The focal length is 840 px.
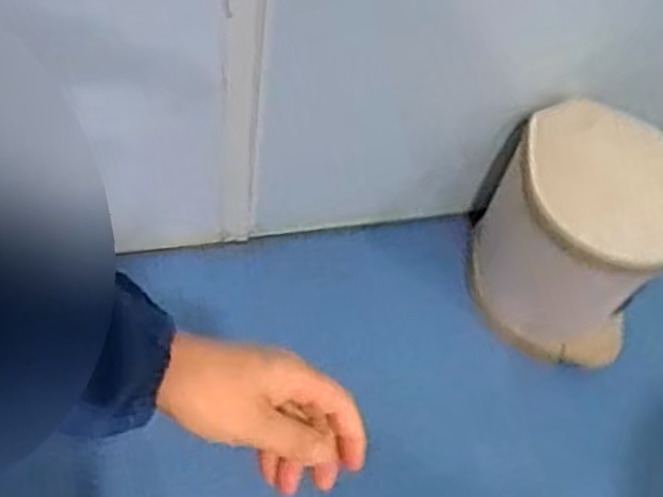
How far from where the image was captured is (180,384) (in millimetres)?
430

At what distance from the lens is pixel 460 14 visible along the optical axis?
1272 mm

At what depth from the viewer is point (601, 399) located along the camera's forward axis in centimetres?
149.7

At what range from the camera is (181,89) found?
47.74 inches

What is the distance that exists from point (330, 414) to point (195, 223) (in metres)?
1.028

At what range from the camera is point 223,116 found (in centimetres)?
127.6

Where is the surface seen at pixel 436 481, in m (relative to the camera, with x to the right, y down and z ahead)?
(0.167, 0.378, 1.416)

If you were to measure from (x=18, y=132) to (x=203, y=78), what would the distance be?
0.307 metres

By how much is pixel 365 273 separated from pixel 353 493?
38.2 centimetres

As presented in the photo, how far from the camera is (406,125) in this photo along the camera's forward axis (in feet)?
4.705

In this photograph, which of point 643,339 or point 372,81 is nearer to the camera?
point 372,81

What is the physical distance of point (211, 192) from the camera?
142.2cm

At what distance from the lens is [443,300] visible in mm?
1523

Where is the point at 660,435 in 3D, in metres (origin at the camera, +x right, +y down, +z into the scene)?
(0.541, 0.306, 1.476)

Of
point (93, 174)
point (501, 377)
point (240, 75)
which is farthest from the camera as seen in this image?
point (501, 377)

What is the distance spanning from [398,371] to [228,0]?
72.5 cm

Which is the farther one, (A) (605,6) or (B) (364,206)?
(B) (364,206)

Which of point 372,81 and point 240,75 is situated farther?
point 372,81

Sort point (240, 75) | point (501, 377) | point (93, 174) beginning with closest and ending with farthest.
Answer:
1. point (240, 75)
2. point (93, 174)
3. point (501, 377)

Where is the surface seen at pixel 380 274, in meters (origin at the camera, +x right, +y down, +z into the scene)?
(0.086, 0.045, 1.534)

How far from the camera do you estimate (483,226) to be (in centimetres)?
161.8

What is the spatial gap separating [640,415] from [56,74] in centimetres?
110.2

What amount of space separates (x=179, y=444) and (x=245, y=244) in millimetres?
398
